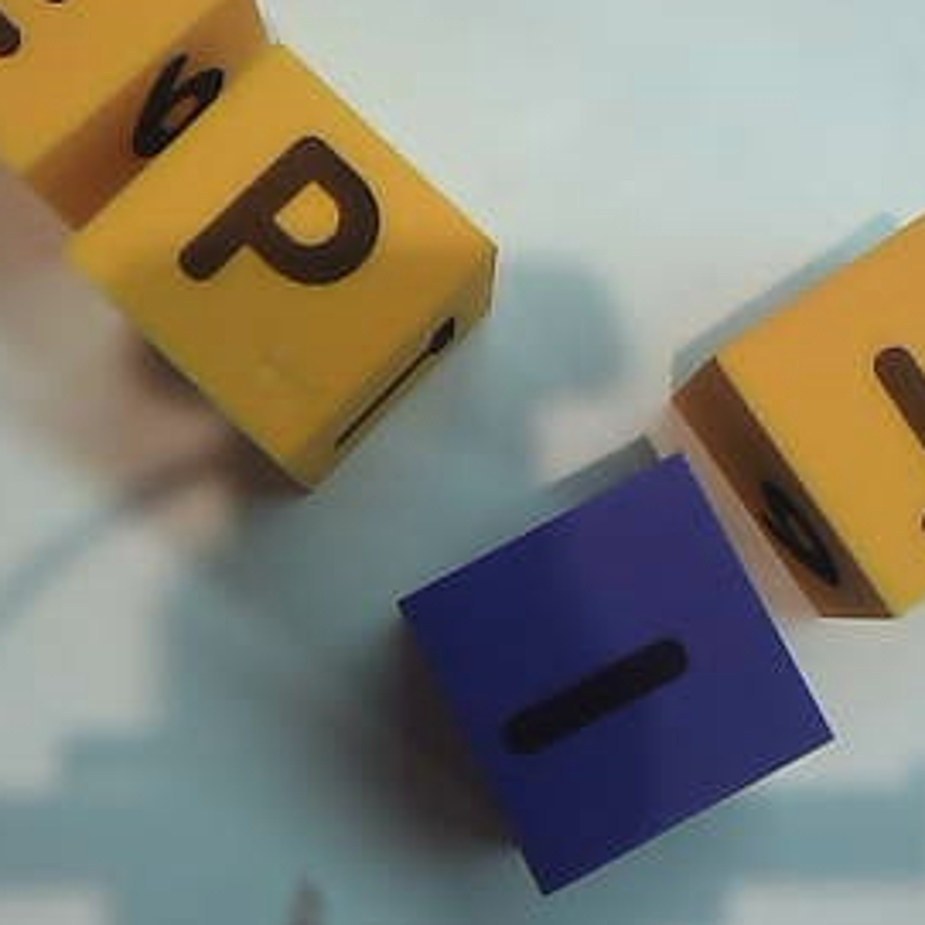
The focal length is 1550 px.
[INFO] the purple block at (616, 670) aperture needed: 4.9 centimetres
[INFO] the purple block at (616, 670) range from camera: 24.0 centimetres
